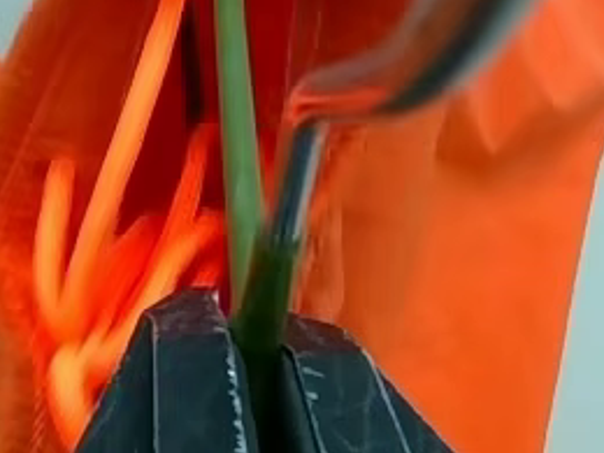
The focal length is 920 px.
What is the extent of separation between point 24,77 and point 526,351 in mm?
195

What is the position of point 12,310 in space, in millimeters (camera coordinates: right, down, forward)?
(-36, 11, 112)

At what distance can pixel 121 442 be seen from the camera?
0.222ft

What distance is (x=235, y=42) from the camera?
0.326 ft

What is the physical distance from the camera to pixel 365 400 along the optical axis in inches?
2.88

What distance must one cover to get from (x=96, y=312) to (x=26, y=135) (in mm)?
28

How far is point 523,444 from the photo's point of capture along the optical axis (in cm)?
26.3

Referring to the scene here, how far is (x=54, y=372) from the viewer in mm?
99

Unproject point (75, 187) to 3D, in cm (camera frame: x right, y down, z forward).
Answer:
(-3.1, -0.5, 12.3)

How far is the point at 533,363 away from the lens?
27.4 centimetres

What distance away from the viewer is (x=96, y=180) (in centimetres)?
12.0

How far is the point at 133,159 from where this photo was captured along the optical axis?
11.6 cm

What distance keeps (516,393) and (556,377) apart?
1.7 cm

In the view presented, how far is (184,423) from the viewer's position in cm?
6.8

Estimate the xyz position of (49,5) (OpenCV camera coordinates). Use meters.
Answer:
(-0.028, -0.025, 0.102)
